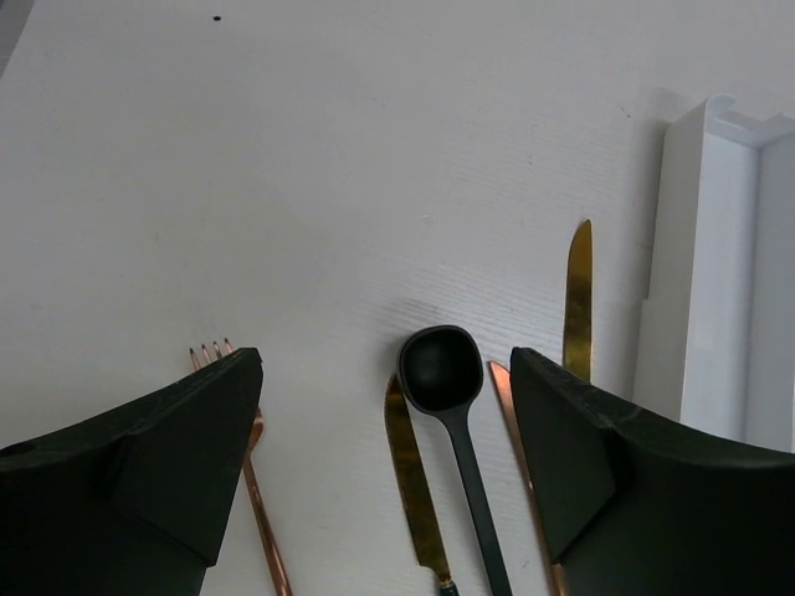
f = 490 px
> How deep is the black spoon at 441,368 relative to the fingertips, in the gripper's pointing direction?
2.4 in.
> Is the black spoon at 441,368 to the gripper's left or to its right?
Right.
